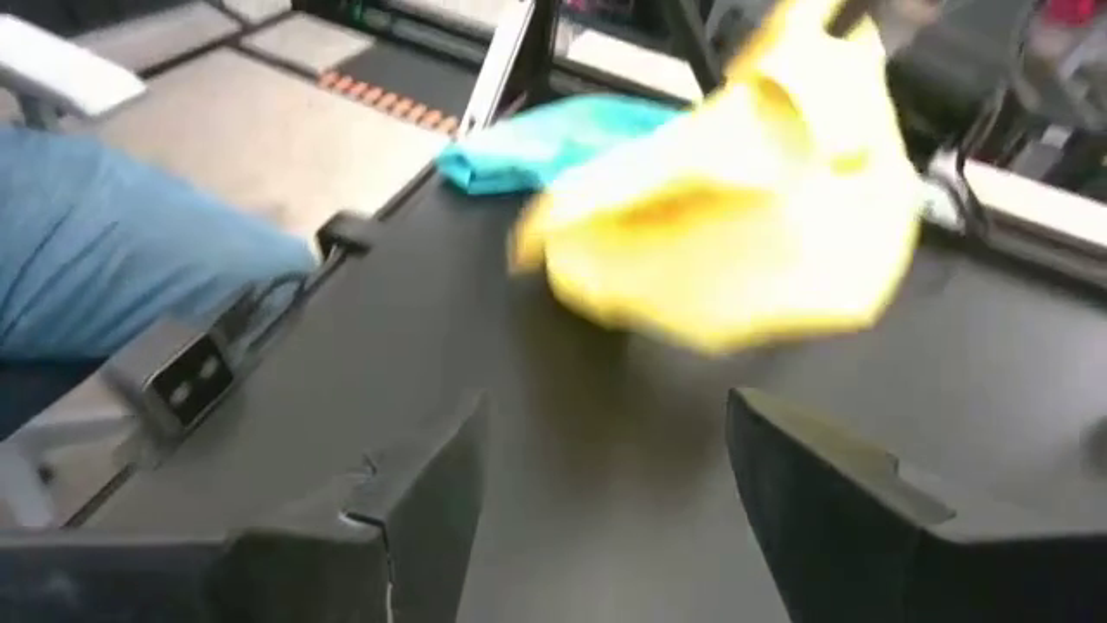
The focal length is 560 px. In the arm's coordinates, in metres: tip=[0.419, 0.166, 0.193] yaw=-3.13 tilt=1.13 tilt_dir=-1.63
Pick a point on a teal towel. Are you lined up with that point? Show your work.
Teal towel: pixel (512, 156)
Going straight down, the gripper lands: below the picture
Gap right in the picture ≈ -0.025 m
Gap up in the picture ≈ 0.336 m
Picture right, in the arm's axes = (cos(yaw), sin(yaw)) = (cos(-3.13), sin(-3.13)) = (-1.000, -0.012)
Picture up, in the arm's axes = (-sin(yaw), cos(yaw)) = (0.012, -1.000)
Move = gap right · picture right + gap up · picture up = -0.025 · (-1.000, -0.012) + 0.336 · (0.012, -1.000) = (0.029, -0.336) m
Target = tip + move = (0.419, 0.166) + (0.029, -0.336) = (0.448, -0.170) m
Distance to move = √(0.029² + (-0.336)²) = 0.337 m
Lined up (within 0.02 m)? 0.337 ≥ 0.02, so no
